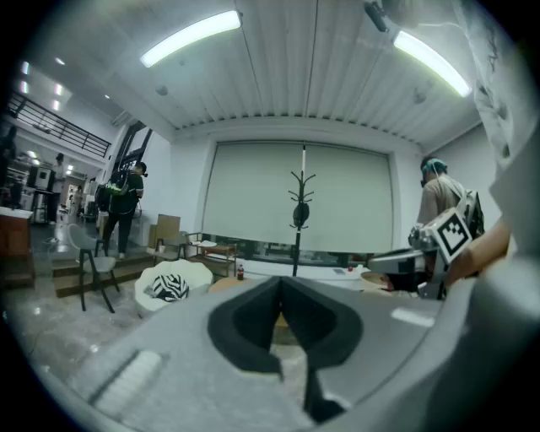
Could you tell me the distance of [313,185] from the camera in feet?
6.60

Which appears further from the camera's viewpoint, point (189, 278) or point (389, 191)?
point (389, 191)

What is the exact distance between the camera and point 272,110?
5.885 ft

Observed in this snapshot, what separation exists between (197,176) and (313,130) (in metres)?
2.12

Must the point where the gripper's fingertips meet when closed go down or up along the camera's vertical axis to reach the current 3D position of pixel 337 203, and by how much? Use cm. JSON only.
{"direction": "up", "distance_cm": 16.1}

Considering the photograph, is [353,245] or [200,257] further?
[353,245]

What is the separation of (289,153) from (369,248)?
2.12 m

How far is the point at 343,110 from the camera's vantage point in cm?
155.5

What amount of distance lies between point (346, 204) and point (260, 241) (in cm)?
154.6

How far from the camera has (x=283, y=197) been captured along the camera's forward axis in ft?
6.65

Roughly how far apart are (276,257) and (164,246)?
70.08 inches

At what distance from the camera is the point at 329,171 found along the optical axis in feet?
6.61

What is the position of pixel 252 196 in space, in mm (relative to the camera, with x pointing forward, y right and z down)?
(2072, -401, -237)

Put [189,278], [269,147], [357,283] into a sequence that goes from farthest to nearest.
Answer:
[269,147] → [357,283] → [189,278]

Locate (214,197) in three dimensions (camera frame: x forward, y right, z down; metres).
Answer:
(2.128, -1.110, -0.225)

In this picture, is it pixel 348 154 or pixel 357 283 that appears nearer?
pixel 357 283

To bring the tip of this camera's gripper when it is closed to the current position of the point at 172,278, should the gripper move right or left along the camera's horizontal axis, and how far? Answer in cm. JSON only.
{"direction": "left", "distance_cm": 103.9}

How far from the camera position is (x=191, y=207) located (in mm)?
1931

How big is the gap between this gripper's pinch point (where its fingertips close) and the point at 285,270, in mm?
1852

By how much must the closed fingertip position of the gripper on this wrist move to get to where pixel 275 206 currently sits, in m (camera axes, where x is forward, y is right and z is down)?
(1.913, -0.031, -0.120)

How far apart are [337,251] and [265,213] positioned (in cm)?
130.3

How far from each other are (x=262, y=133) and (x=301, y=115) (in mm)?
744

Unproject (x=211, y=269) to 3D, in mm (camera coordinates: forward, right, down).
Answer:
(1703, -996, 901)

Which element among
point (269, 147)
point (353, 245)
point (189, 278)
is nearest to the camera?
point (189, 278)

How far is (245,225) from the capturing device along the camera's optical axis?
2030mm

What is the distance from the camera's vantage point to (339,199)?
194.8 centimetres

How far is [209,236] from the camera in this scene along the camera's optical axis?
2.27 metres
